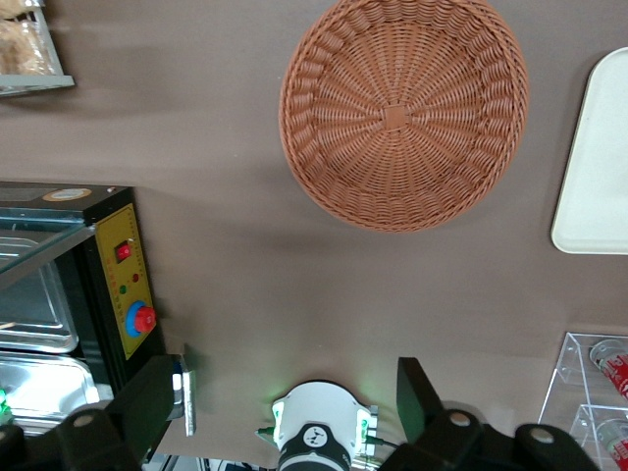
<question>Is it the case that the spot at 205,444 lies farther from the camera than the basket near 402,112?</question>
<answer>Yes</answer>
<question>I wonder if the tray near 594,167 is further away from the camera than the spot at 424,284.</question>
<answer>No</answer>
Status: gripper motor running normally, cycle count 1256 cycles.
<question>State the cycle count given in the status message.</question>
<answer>The cycle count is 1256 cycles.</answer>
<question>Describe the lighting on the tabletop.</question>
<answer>Soft and fairly dim, with faint shadows</answer>
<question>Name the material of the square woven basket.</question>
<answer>It's round, not square; it looks like wicker.</answer>
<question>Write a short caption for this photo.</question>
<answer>Robot workspace with oven and wicker basket</answer>
